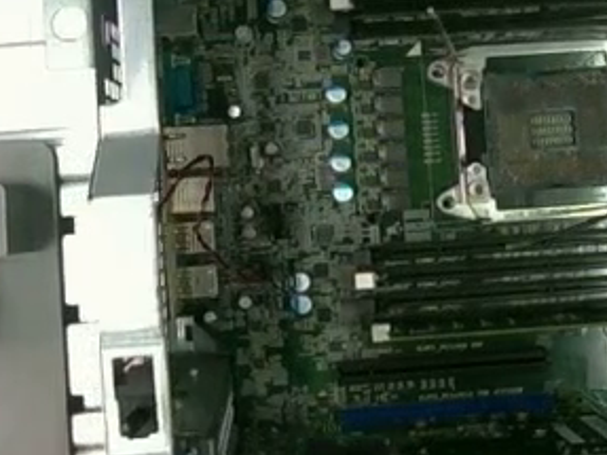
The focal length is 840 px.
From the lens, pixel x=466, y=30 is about 355 millimeters away.
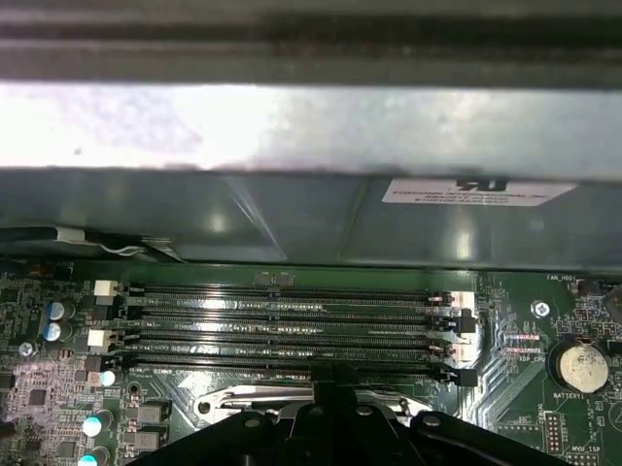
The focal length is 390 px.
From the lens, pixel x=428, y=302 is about 170 millimeters away.
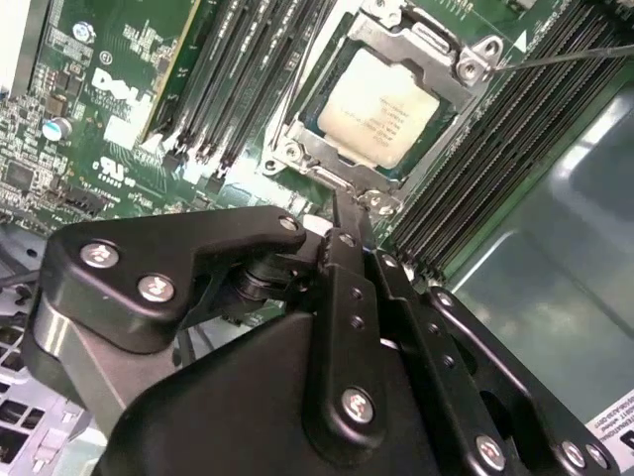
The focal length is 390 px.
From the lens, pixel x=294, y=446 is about 59 millimeters away.
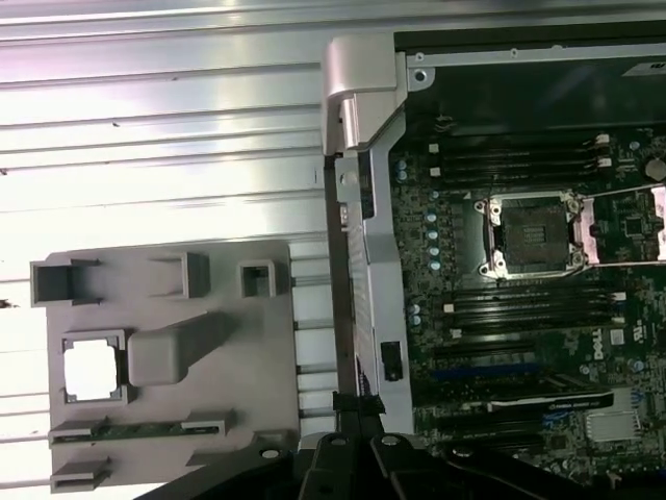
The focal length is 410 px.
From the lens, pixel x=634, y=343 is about 361 millimeters away.
